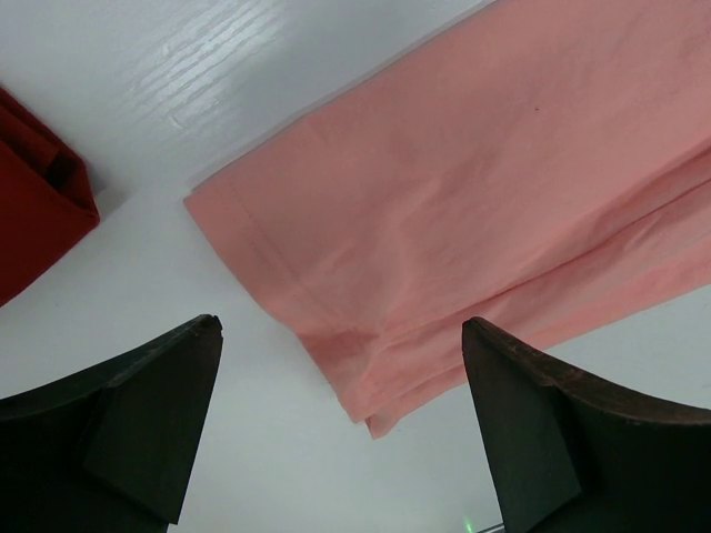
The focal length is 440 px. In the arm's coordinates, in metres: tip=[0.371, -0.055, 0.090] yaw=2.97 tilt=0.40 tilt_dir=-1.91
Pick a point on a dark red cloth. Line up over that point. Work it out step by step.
Dark red cloth: at (48, 210)
Where the gripper would land: (337, 249)
Offset right in the image ≈ -0.112 m
Offset up in the image ≈ 0.028 m
Image right, in the arm's axes = (cos(yaw), sin(yaw)) = (cos(2.97), sin(2.97)) = (-0.985, 0.171)
Image up, in the arm's axes = (-sin(yaw), cos(yaw)) = (-0.171, -0.985)
Move = offset right · image right + offset up · image up = -0.112 · (-0.985, 0.171) + 0.028 · (-0.171, -0.985) = (0.106, -0.047) m
Goal = tip + move = (0.371, -0.055) + (0.106, -0.047) = (0.477, -0.102) m
Length of the move = √(0.106² + (-0.047)²) = 0.116 m
Lined up before moving (within 0.02 m)? 0.116 ≥ 0.02, so no
